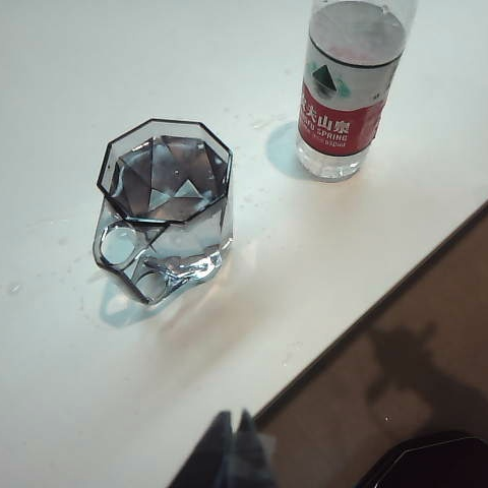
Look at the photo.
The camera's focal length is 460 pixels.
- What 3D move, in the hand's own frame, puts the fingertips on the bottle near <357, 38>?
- right by 56 millimetres / up by 52 millimetres / forward by 253 millimetres
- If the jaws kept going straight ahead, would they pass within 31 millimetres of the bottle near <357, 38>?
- no
